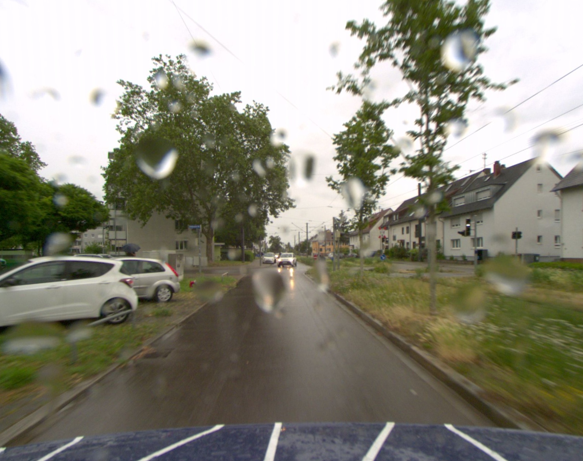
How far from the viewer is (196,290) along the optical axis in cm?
1314

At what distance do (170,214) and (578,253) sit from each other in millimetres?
37928

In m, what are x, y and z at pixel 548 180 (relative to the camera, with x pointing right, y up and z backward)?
(26.92, 5.11, -36.87)

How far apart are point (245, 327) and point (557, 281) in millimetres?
12947

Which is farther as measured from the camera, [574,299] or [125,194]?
[125,194]

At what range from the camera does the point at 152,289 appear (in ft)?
32.3

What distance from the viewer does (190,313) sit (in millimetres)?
9171

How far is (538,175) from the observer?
36829mm

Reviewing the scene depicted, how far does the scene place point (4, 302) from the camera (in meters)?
5.78

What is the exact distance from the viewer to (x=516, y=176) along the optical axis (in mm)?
37671

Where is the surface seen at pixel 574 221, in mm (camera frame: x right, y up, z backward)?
(21849, 603, -26901)

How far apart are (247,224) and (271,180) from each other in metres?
6.59

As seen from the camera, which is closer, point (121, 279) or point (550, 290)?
point (121, 279)

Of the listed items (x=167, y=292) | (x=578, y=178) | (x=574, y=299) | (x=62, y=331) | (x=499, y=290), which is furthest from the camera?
(x=578, y=178)

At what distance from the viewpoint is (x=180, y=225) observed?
127 feet

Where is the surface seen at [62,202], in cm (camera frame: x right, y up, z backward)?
(-1039, 121, -1469)

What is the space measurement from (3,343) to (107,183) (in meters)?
32.7

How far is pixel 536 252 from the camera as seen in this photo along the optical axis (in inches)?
1429

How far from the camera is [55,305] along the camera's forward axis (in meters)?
6.29

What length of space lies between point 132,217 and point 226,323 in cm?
3091

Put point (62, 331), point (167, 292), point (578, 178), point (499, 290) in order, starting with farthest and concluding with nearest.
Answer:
point (578, 178) > point (499, 290) > point (167, 292) > point (62, 331)

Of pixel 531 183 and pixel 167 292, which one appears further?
pixel 531 183

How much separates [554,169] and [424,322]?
40514 millimetres
